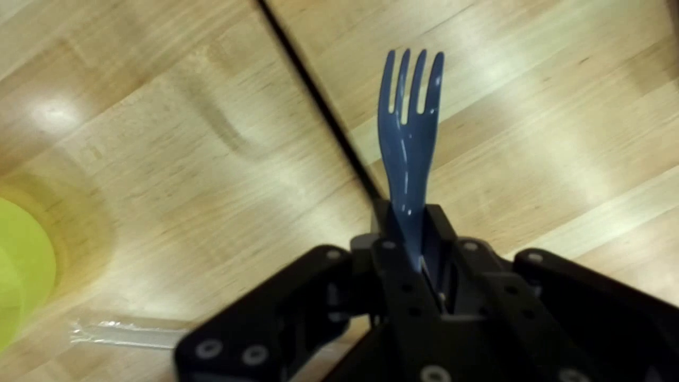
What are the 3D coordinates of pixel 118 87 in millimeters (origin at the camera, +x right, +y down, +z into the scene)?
(-147, -69, 257)

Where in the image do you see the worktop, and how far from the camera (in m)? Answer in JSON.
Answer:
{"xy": [531, 159], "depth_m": 0.259}

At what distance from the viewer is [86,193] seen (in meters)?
0.27

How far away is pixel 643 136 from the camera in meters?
0.25

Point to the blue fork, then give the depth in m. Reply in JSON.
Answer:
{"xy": [408, 137], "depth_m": 0.163}

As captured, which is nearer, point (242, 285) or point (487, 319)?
point (487, 319)

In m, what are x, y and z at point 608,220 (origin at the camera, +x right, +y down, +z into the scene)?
(0.184, 0.020, 0.267)

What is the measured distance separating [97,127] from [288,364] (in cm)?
24.3

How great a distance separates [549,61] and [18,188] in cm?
36.9

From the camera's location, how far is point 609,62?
0.24m

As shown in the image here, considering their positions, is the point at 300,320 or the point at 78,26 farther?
the point at 78,26

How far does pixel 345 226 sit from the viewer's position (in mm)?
272

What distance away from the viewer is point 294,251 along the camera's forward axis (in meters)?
0.28

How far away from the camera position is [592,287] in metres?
0.11

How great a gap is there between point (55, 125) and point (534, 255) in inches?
11.73

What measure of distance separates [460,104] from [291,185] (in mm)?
124

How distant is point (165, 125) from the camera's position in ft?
0.86

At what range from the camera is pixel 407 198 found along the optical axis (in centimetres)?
16.7

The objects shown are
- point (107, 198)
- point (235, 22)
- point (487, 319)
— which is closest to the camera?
point (487, 319)
